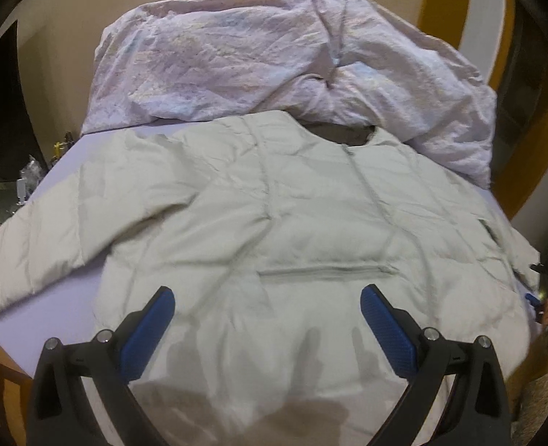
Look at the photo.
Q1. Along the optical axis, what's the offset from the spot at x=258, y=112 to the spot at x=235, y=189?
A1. around -14.4 cm

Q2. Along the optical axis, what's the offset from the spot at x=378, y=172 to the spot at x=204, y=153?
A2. around -5.4 cm

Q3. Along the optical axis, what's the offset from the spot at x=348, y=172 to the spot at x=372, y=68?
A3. around 6.3 cm

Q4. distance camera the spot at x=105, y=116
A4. around 35.2 cm

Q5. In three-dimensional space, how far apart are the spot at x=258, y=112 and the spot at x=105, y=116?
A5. around 34.9 cm

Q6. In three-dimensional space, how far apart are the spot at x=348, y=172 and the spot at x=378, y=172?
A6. around 6.5 cm

